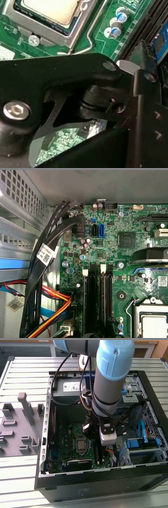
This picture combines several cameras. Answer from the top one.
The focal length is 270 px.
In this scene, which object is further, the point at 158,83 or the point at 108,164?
the point at 158,83

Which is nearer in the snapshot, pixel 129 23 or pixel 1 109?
pixel 1 109

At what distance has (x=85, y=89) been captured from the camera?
10.9 cm

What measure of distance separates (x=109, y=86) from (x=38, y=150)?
133mm

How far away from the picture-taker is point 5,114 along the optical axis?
3.01 inches

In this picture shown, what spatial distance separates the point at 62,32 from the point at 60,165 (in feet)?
0.361

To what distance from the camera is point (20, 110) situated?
79 mm

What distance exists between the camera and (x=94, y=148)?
0.080m

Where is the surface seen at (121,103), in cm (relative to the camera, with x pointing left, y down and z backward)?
(-1.6, 0.8, -11.2)

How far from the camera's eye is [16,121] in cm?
7.6

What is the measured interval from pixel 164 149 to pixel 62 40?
4.25 inches

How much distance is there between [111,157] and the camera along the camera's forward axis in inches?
3.10

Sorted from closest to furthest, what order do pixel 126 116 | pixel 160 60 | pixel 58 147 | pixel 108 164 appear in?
pixel 108 164 → pixel 126 116 → pixel 160 60 → pixel 58 147

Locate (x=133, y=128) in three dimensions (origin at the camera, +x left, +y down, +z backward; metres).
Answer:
(-0.016, 0.015, -0.088)

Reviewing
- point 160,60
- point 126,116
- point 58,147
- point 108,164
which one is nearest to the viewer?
point 108,164

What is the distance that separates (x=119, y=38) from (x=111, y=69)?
0.060 metres

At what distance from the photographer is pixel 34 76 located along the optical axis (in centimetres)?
9.4

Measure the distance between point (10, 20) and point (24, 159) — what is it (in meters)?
0.115

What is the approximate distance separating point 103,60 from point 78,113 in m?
0.025

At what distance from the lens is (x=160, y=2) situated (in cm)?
15.3

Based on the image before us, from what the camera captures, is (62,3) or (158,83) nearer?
(158,83)

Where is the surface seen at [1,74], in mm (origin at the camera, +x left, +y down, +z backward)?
(25, -3, -89)

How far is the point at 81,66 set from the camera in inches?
4.28
